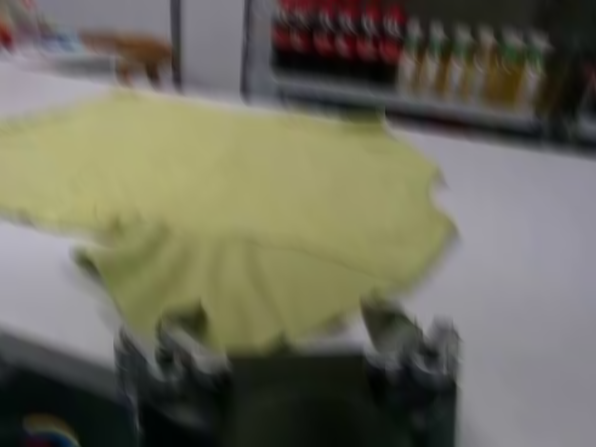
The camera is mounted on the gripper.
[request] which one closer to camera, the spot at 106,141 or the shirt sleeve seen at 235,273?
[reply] The shirt sleeve seen at 235,273.
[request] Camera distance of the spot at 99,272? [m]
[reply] About 0.249 m.
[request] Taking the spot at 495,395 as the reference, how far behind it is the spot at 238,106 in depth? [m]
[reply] About 0.481 m.
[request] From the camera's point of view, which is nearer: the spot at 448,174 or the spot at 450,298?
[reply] The spot at 450,298.
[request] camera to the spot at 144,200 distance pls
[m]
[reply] About 0.342 m.
